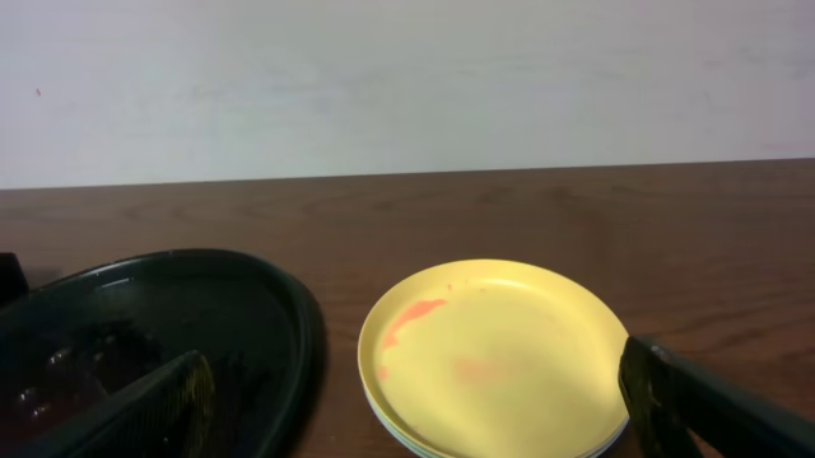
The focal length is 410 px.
Q1. The yellow plate at <493, 341> sideways from the fingers: how far (millimeters)?
A1. 67 millimeters to the right

Q2. In the approach direction, what's the distance between the fingertips and the yellow plate at <493, 341> (millimeters)?
A2. around 179 millimeters

